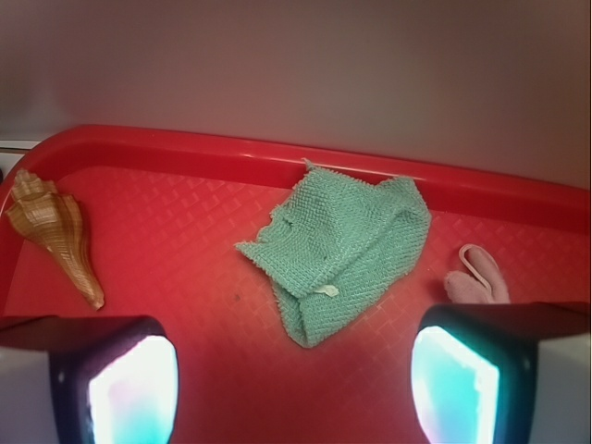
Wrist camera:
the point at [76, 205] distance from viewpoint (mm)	161
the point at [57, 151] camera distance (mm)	171
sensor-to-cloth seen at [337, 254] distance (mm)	140
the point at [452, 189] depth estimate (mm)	159
